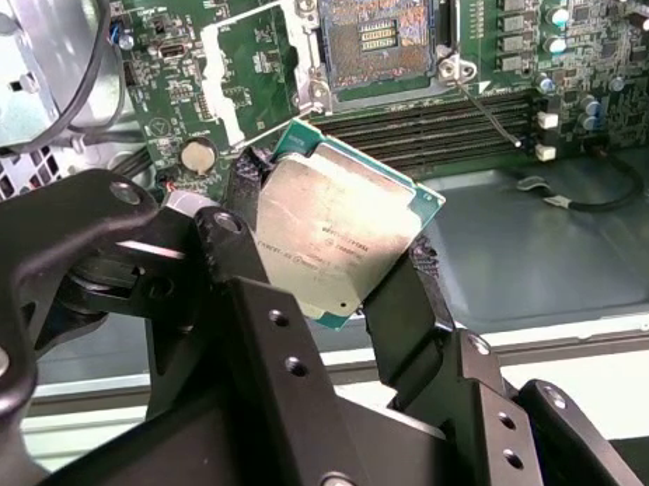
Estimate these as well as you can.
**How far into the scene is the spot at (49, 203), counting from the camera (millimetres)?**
90 millimetres.

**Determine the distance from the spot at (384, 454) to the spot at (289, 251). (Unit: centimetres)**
7.4 centimetres.

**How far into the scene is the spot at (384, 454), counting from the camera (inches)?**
3.2 inches.

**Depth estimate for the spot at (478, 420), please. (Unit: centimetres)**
9.3 centimetres.

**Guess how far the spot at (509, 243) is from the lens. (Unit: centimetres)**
29.3 centimetres.

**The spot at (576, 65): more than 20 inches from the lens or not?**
Nope.

